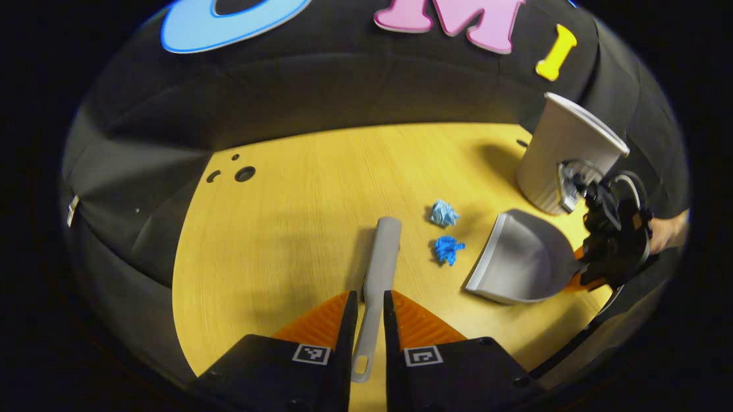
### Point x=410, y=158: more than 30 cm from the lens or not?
yes

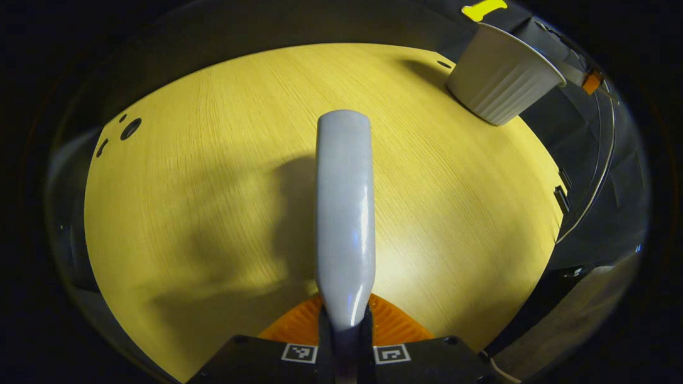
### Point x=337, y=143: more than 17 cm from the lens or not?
no

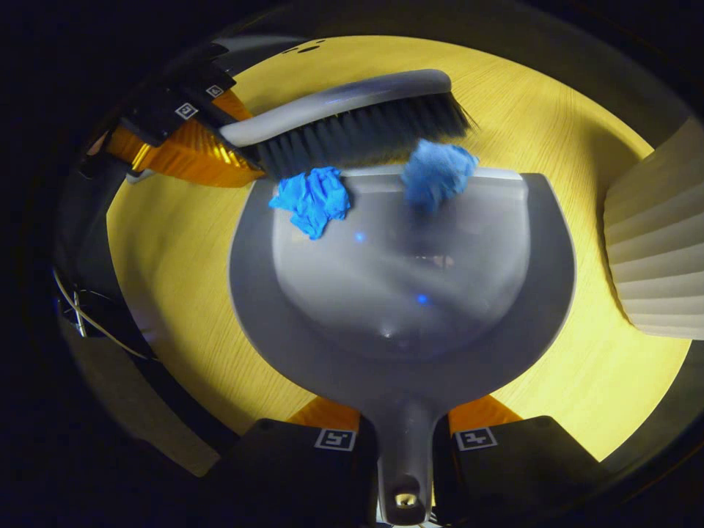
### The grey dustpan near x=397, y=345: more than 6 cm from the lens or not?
yes

